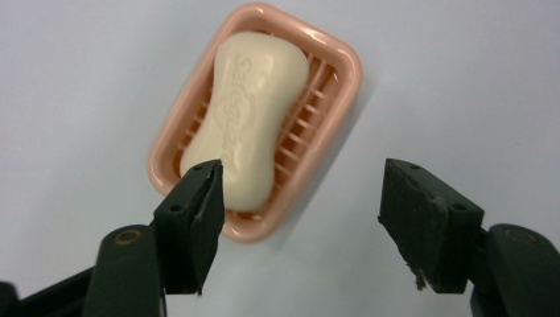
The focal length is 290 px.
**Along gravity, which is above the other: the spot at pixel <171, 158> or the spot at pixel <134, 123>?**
The spot at pixel <171, 158> is higher.

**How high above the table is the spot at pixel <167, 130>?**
Its height is 2.9 centimeters.

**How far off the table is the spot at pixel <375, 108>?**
It's 0.0 centimeters up.

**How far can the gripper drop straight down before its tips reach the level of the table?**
I'd estimate 6.9 centimeters.

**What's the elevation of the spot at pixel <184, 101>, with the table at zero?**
Its height is 3.0 centimeters.

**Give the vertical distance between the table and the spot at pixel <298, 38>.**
Its height is 2.6 centimeters.

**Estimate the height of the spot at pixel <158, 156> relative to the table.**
It's 2.9 centimeters up.

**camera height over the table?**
It's 18.2 centimeters up.

